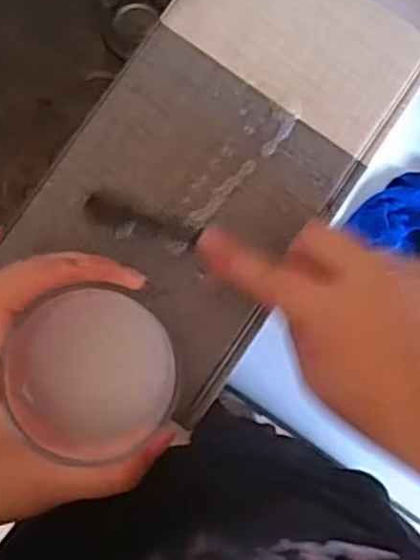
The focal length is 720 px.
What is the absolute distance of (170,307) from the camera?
379mm

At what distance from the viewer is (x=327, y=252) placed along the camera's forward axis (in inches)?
13.29

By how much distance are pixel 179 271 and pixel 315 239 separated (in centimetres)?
7.6

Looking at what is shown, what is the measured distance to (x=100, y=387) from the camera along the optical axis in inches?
12.68

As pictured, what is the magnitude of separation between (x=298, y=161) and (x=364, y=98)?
0.165 feet

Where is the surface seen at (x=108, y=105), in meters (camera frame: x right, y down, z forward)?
(-0.053, -0.092, 0.373)

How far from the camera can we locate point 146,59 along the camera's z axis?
1.232 feet

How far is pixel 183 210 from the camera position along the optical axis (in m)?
0.38

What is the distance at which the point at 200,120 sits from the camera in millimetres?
378

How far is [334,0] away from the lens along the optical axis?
1.250 ft

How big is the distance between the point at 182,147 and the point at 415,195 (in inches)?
16.27

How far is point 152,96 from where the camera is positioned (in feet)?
1.23

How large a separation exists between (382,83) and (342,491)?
240 millimetres

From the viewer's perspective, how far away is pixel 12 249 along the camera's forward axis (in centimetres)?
37.1

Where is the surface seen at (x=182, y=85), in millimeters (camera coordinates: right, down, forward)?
(-14, -104, 376)

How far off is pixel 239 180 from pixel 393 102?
3.69 inches

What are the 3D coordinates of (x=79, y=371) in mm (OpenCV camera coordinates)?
(-57, 39, 321)

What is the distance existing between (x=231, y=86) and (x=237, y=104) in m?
0.01
